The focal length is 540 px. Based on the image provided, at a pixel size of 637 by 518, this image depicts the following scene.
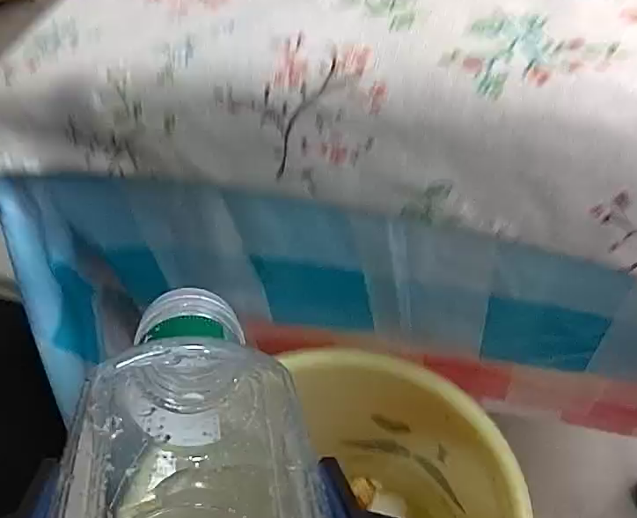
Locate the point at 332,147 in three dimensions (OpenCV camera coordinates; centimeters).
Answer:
(0.5, -3.1, 15.1)

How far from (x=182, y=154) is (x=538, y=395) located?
0.648 ft

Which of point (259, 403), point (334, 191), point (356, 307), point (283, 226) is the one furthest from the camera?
point (356, 307)

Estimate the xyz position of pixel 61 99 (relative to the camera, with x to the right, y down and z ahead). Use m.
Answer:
(-0.092, -0.062, 0.180)

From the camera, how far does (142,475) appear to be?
0.089 metres

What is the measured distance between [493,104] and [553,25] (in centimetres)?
4.8

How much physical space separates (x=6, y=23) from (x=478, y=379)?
6.081 ft

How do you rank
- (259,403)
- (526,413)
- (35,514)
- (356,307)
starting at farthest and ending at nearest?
(526,413)
(356,307)
(259,403)
(35,514)

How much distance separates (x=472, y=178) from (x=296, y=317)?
0.135 m

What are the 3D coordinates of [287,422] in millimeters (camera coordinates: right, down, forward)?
(-6, 33, 108)

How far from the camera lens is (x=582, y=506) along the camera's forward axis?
0.424 meters

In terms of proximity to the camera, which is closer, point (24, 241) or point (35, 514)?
point (35, 514)

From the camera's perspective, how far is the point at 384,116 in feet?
0.458

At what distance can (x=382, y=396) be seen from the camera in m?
0.281

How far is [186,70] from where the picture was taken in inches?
6.37

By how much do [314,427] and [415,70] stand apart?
0.806 ft

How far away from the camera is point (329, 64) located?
0.147m

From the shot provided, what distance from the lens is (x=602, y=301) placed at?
0.154 metres

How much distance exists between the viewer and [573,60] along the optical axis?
13.3 centimetres

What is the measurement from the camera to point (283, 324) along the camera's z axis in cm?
26.5

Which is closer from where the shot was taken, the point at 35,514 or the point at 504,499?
the point at 35,514

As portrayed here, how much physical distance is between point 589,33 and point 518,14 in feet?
0.075
